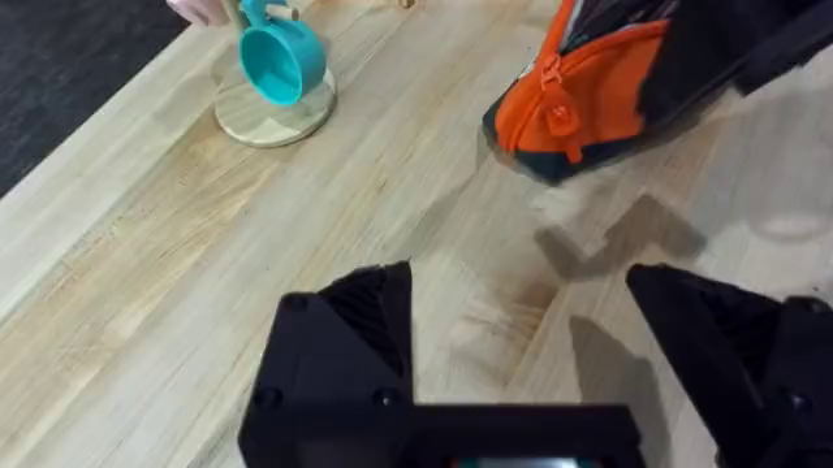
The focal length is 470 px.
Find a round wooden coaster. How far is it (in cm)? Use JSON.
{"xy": [262, 124], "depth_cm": 38.0}
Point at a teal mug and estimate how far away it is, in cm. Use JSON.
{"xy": [281, 47], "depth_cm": 33.5}
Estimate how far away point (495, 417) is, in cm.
11.0
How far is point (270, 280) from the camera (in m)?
0.33
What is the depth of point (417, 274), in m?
0.32
